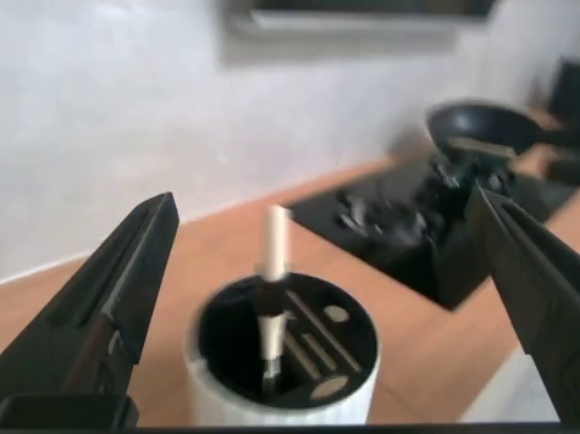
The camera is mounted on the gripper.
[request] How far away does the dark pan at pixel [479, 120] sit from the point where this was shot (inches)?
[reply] 42.2
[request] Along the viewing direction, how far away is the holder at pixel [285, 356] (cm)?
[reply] 26.6
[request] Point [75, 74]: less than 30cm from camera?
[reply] No.
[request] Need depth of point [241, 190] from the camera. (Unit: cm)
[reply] 87.6
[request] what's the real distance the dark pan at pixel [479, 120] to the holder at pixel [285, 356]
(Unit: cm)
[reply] 102.3
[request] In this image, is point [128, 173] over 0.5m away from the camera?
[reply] Yes.
